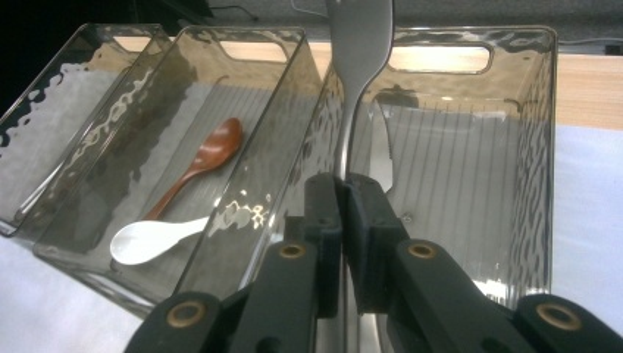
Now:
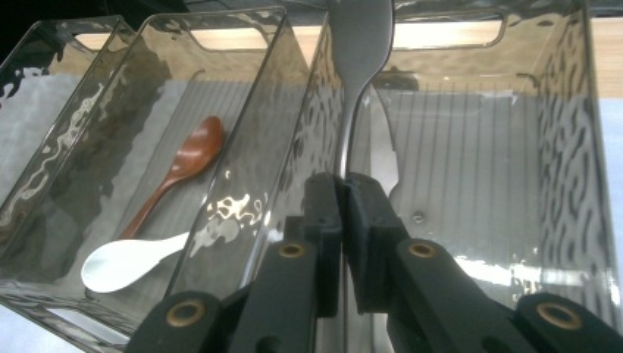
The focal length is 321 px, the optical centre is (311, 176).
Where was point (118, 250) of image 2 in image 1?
[142, 230]
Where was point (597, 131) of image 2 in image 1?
[551, 152]
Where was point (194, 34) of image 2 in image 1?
[222, 44]
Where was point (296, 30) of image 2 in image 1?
[311, 45]
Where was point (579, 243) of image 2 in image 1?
[532, 243]
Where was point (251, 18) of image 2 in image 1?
[274, 35]
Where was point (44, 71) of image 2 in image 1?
[85, 67]
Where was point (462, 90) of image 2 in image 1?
[455, 110]
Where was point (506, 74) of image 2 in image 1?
[494, 98]
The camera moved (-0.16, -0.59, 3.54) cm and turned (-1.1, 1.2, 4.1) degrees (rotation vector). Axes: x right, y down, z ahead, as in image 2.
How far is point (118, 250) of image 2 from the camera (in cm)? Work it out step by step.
Match in image 1: (142, 230)
Lens distortion: small
Corrected for the turn = (142, 230) rotated by (1.1, -1.2, -4.1) degrees = (138, 237)
Disparity in x = 138 - 118 = 20 px
Pixels from centre = 138 - 311 = -173 px
Depth = (focal length * move right - pixels from centre * move ahead) / disparity = (321 * (-0.16) - (-173) * 3.54) / 20 = (-51.36 - (-612.42)) / 20 = 561.06 / 20 = 28.1 cm
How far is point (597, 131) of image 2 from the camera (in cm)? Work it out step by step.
Match in image 1: (551, 152)
Lens distortion: small
Corrected for the turn = (551, 152) rotated by (1.1, -1.2, -4.1) degrees = (539, 130)
Disparity in x = 539 - 597 = -58 px
Pixels from centre = 539 - 311 = 228 px
Depth = (focal length * move right - pixels from centre * move ahead) / disparity = (321 * (-0.16) - 228 * 3.54) / (-58) = (-51.36 - 807.12) / (-58) = -858.48 / (-58) = 14.8 cm
